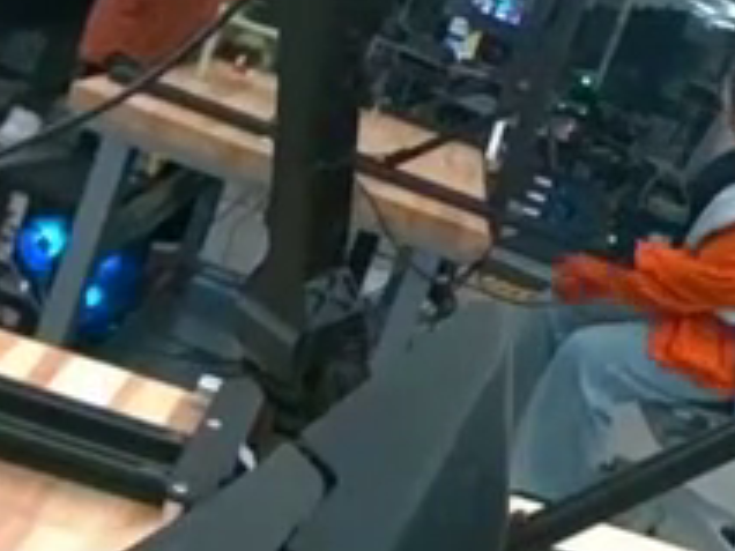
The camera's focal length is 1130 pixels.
Q1. Range to pixel (43, 417)?
A1. 79.5 cm.

Q2. Who's closer to the camera, pixel (629, 57) or pixel (331, 535)?
A2. Pixel (331, 535).

Q3. how far pixel (78, 324) from pixel (629, 57)
A3. 266.4 cm.

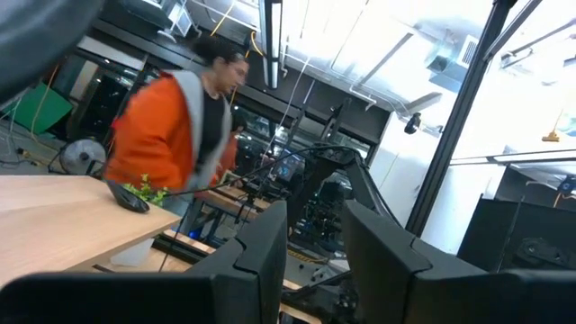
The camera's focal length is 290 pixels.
Q4. Range to pixel (301, 45)?
A4. 410.3 cm.

Q5. Who's closer to the camera, pixel (278, 234) or pixel (332, 100)?
A5. Pixel (278, 234).

Q6. how far pixel (332, 100) from pixel (278, 234)
A6. 483.8 cm.

